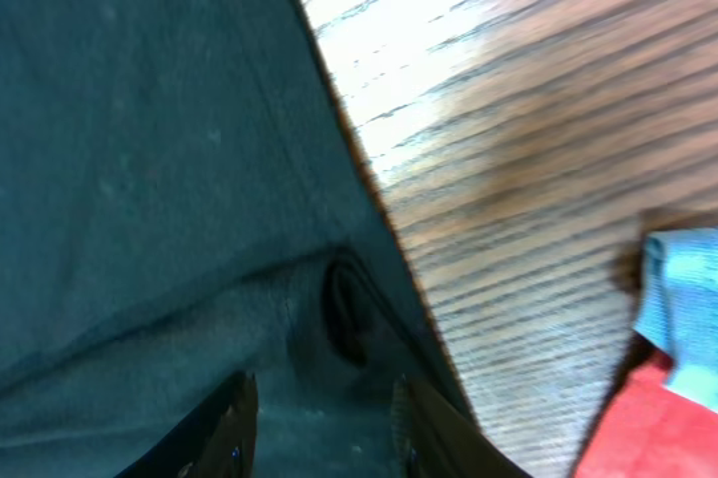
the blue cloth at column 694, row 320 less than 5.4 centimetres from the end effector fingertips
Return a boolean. False
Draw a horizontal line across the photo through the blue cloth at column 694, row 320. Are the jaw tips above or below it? Below.
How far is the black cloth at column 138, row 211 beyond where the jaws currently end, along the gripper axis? 2.7 inches.
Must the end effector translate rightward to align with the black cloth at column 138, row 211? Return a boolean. False
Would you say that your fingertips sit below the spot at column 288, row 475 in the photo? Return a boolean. False.
